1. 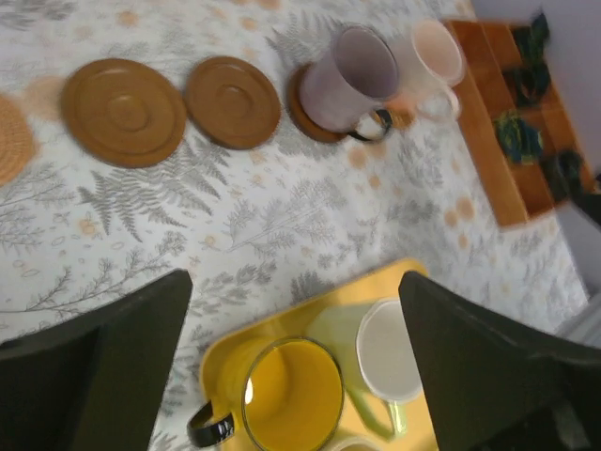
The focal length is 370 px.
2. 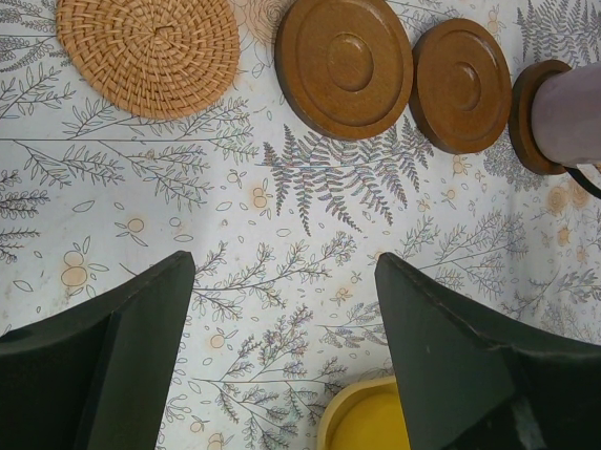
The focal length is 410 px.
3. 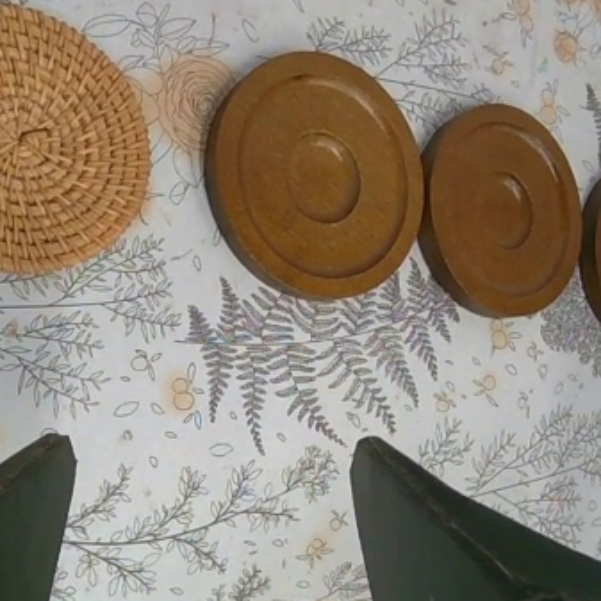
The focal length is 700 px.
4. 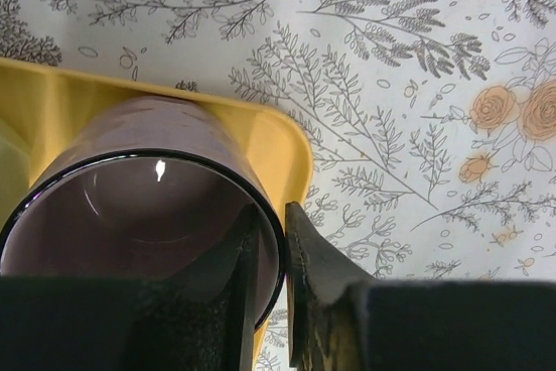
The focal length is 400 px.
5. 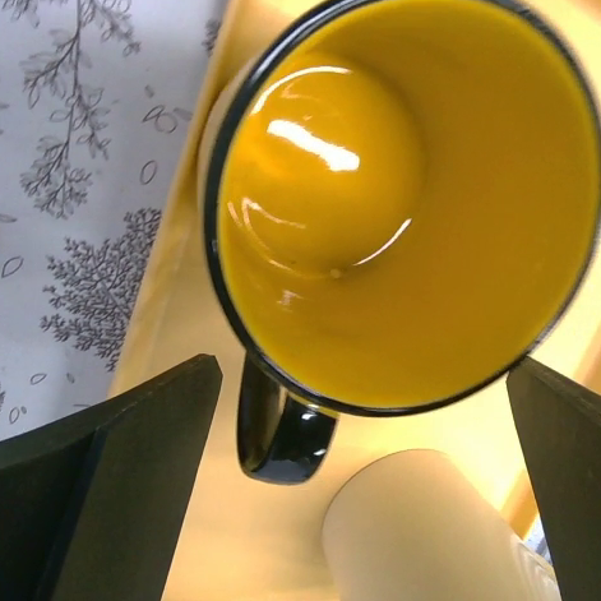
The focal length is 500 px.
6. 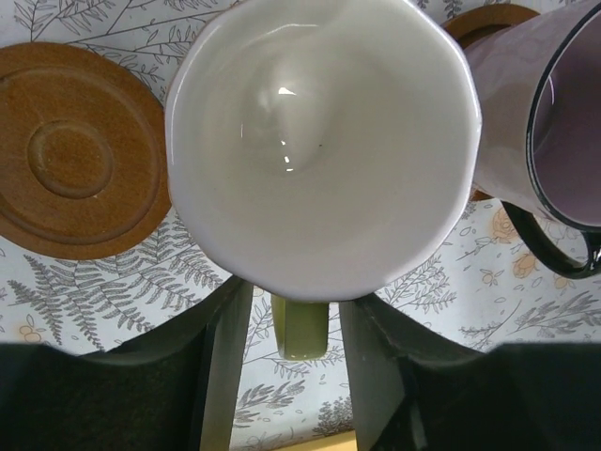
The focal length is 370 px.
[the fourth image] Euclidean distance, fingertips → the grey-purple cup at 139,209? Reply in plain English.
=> 7.4cm from the fingertips.
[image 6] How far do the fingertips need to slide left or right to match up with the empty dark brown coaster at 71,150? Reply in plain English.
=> My estimate is 11.7cm left.
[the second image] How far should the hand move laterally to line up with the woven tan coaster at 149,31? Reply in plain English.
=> That's 7.7cm left.
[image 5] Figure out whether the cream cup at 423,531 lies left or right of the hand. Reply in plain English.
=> It's right for the cream cup at 423,531.
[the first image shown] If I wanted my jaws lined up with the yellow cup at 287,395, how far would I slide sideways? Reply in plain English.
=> Roughly 1.1cm left.
